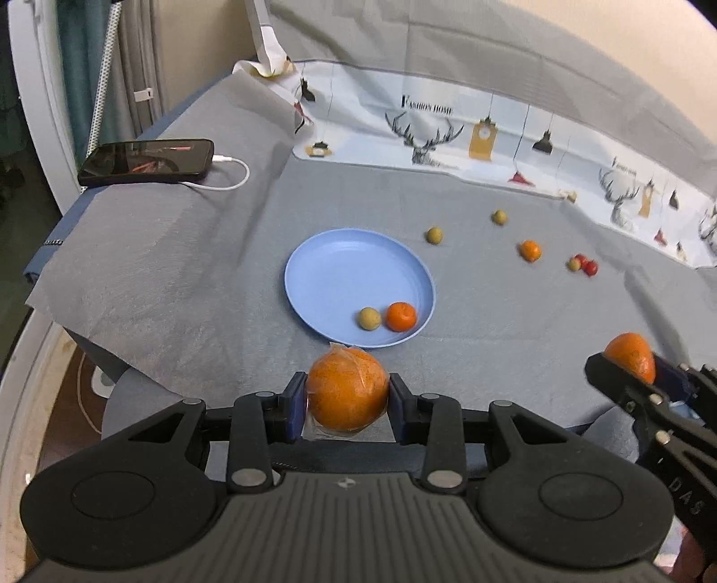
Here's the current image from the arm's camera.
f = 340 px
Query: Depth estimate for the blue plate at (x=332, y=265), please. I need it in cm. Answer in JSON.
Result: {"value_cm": 45.8}
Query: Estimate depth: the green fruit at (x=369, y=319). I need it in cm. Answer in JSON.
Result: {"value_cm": 39.7}
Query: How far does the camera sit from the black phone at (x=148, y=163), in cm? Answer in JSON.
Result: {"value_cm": 29.4}
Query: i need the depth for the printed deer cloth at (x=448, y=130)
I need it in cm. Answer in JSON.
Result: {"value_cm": 68.7}
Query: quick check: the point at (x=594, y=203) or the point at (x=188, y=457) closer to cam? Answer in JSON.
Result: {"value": "point at (x=188, y=457)"}
